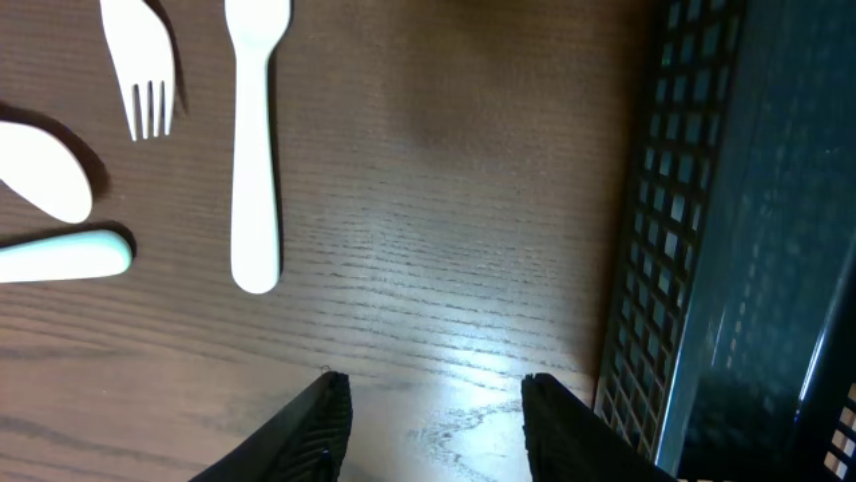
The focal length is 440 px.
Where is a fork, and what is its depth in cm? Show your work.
Location: (141, 54)
Edge pixels: (115, 72), (175, 57)
Size in the image = √((175 - 115)² + (72 - 57)²) = 62 px
Real size ≈ 2.6 cm
Depth = focal length · real size / size in the image = 440 · 2.6 / 62 = 18.5 cm
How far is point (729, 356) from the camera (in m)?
0.206
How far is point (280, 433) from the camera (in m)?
0.066
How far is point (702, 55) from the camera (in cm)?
12.1
